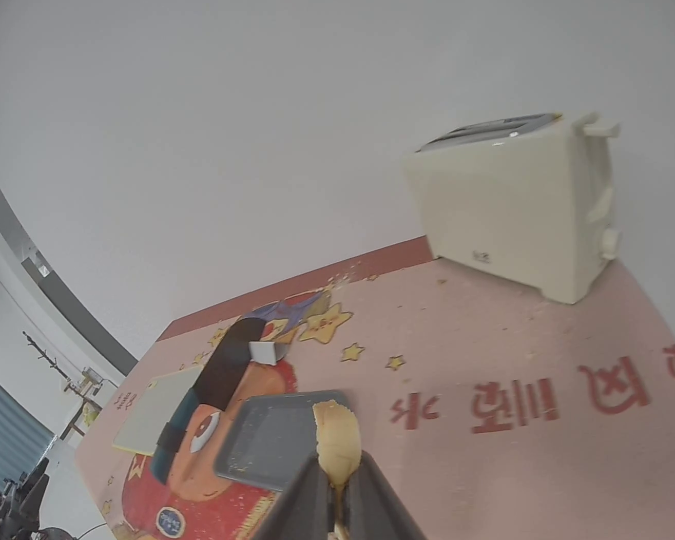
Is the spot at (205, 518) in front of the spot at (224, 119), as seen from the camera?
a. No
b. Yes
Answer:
b
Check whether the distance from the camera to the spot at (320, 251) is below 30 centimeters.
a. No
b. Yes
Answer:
a
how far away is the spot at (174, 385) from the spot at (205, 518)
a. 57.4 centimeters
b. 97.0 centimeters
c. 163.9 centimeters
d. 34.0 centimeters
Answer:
d
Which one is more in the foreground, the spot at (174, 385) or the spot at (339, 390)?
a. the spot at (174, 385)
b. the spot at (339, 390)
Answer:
b
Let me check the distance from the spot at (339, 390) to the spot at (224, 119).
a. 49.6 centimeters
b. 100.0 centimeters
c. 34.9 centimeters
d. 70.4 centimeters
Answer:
a
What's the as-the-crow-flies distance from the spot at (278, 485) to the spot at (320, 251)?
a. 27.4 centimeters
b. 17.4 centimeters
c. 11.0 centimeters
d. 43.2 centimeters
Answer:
d
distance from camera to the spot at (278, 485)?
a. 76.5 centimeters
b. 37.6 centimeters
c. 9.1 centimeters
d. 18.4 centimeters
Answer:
d
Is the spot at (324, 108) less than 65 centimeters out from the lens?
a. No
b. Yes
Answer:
b
